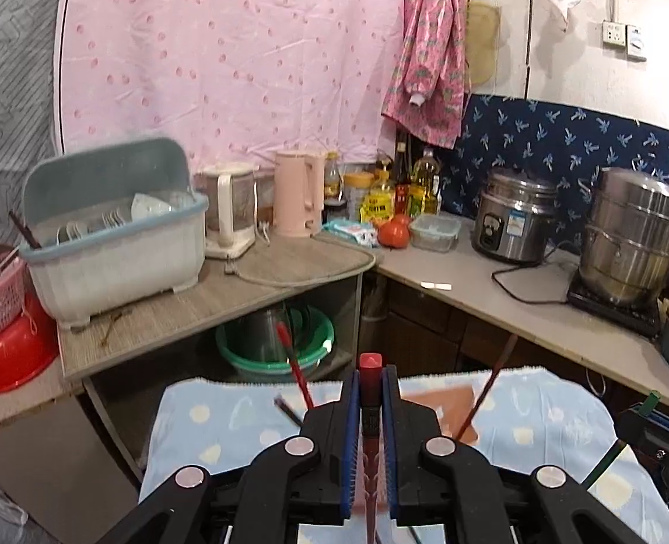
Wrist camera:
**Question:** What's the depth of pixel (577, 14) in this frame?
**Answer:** Approximately 82.2 centimeters

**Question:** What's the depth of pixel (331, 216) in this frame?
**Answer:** Approximately 116.9 centimeters

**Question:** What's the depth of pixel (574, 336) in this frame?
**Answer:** Approximately 65.3 centimeters

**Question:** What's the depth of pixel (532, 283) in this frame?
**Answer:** Approximately 88.7 centimeters

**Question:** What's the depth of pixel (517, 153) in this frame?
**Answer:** Approximately 111.7 centimeters

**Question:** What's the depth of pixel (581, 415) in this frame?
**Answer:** Approximately 45.1 centimeters

